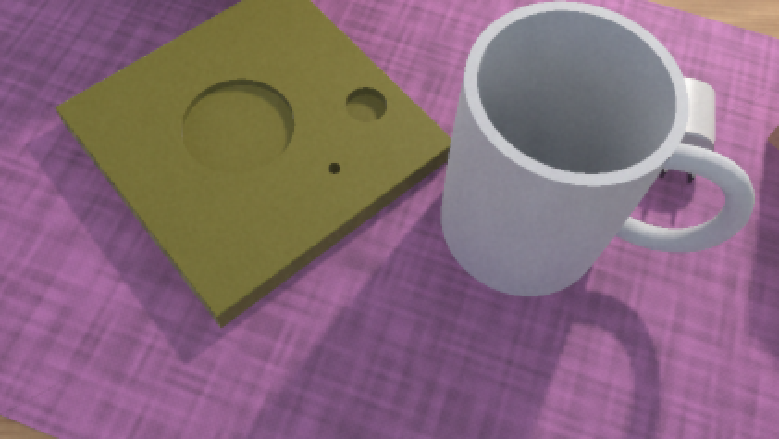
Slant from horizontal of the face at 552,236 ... 89 degrees
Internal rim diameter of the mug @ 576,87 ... 69 mm
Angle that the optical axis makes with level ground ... 64 degrees
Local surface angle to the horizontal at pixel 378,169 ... 0 degrees
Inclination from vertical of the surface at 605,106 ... 1 degree
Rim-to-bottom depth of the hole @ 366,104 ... 6 mm
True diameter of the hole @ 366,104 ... 20 mm
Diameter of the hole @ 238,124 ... 52 mm
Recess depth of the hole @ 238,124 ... 5 mm
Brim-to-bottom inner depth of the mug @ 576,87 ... 101 mm
